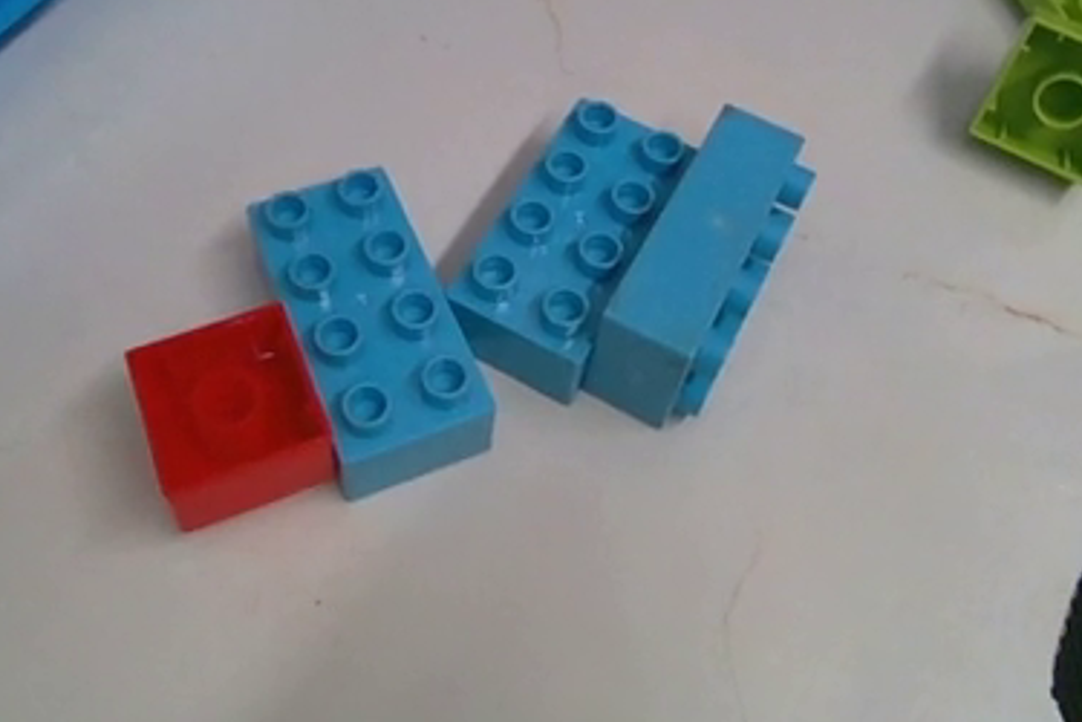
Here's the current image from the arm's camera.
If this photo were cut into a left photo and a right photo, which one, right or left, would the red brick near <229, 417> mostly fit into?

left

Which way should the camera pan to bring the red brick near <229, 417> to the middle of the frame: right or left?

left

